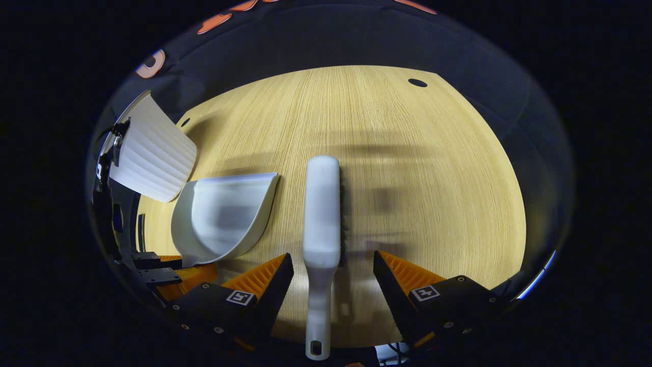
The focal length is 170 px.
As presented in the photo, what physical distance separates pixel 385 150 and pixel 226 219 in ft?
0.877

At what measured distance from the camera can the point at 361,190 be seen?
20.4 cm

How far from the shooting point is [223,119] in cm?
33.4

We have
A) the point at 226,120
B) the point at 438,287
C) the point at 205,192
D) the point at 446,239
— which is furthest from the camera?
the point at 226,120

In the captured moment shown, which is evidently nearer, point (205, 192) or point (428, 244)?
point (428, 244)

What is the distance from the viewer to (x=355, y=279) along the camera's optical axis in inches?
6.22

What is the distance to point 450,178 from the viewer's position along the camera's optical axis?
19.1cm

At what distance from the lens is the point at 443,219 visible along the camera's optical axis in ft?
0.555

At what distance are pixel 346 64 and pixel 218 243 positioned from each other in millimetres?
615

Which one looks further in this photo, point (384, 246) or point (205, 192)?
point (205, 192)

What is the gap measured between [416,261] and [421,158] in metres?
0.163

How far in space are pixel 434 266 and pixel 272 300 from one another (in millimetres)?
183

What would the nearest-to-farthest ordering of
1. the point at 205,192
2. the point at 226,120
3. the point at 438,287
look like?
the point at 438,287, the point at 205,192, the point at 226,120

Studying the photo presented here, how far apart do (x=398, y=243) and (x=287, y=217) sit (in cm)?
14.3

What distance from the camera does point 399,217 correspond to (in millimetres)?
182

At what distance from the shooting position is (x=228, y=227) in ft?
0.669

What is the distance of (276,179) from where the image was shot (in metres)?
0.223

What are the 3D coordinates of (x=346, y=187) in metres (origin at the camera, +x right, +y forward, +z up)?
(0.025, 0.209, 0.000)

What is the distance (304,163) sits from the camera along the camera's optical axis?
234 mm

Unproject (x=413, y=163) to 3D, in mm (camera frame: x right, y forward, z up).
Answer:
(125, 210, 40)

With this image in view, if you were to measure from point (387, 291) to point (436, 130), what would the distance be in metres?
0.292

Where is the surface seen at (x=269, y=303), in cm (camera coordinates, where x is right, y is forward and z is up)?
(-4.0, 8.0, -9.0)

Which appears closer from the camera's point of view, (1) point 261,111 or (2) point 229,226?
(2) point 229,226
